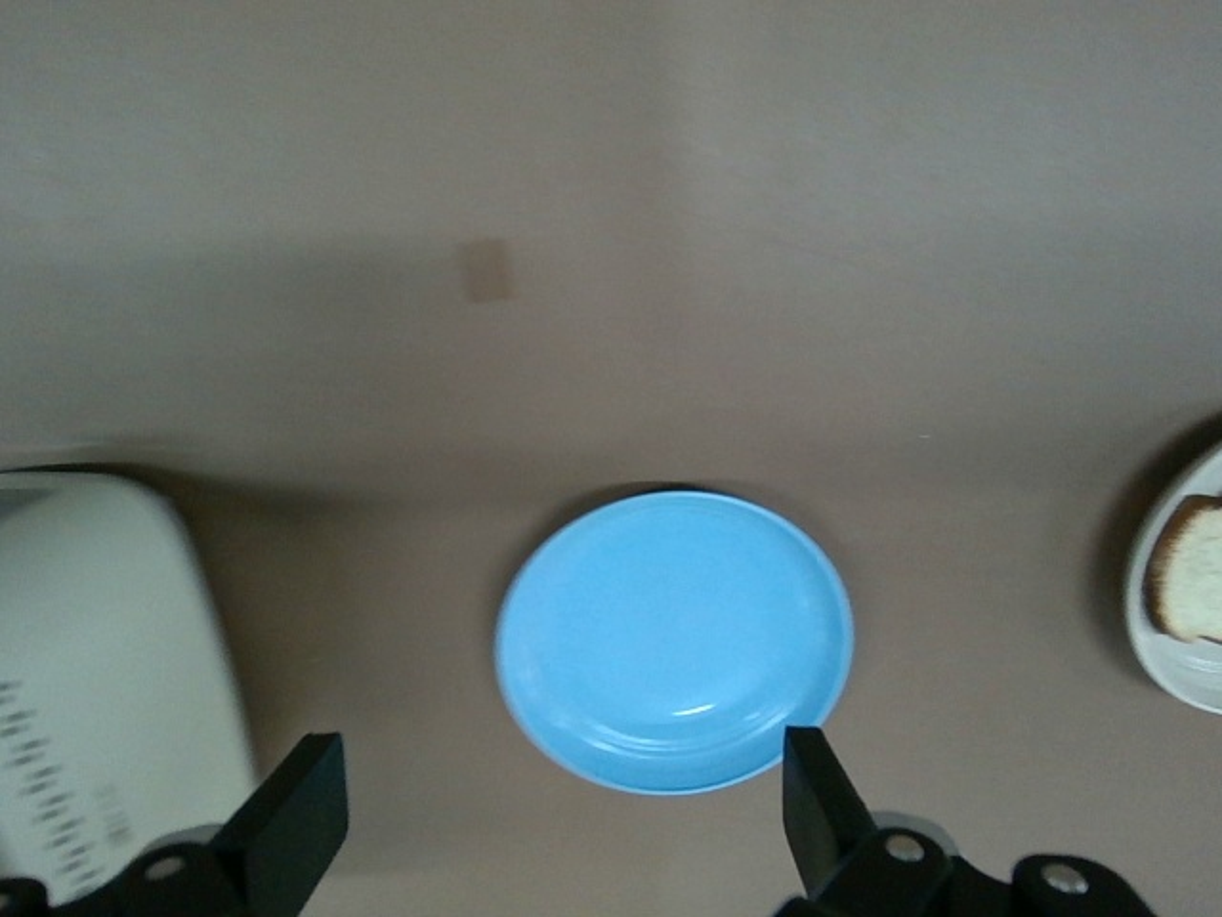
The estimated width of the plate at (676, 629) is 20 cm.
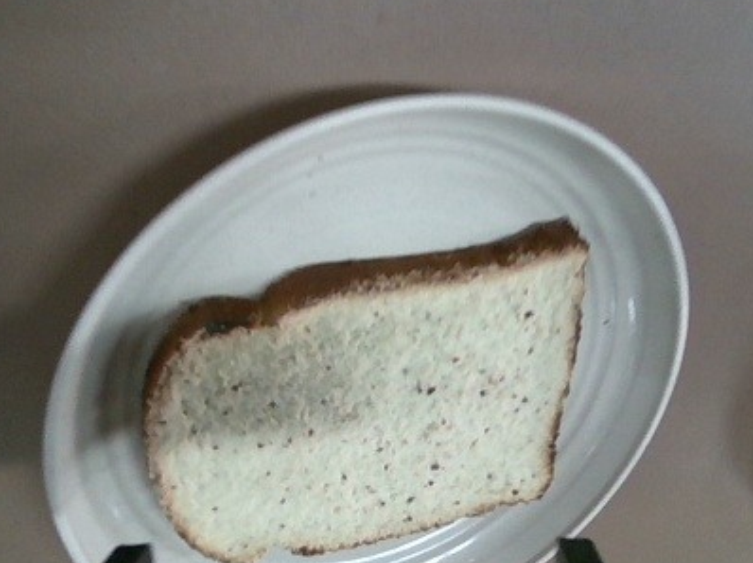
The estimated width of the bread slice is 14 cm.
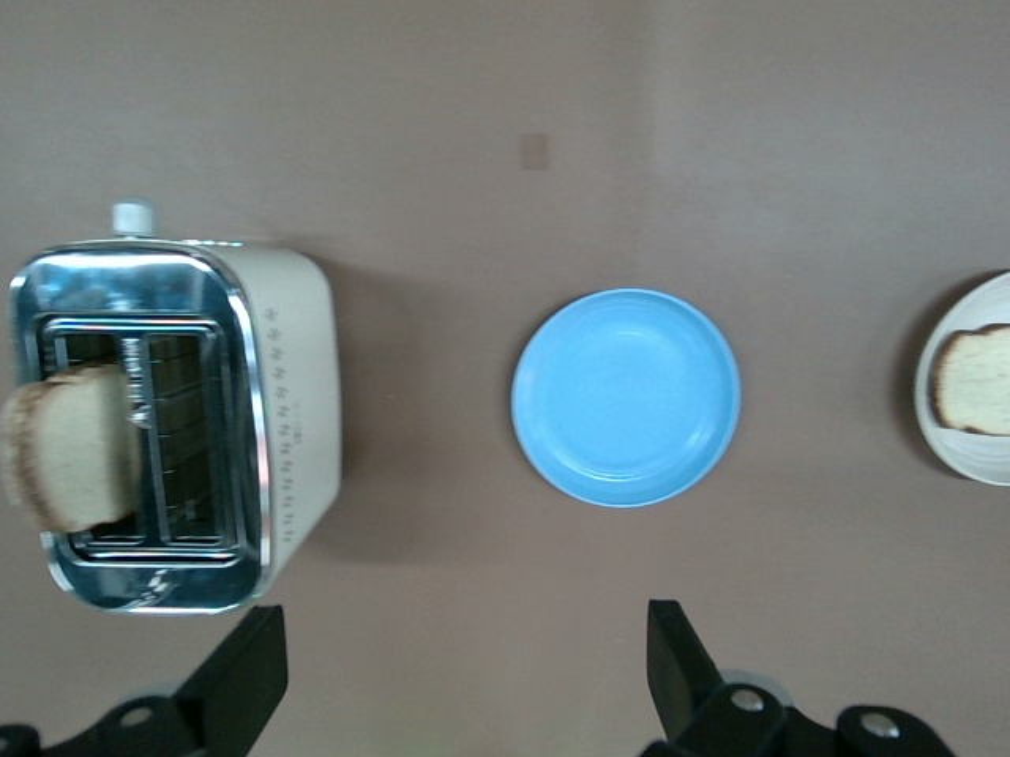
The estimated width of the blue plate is 20 cm.
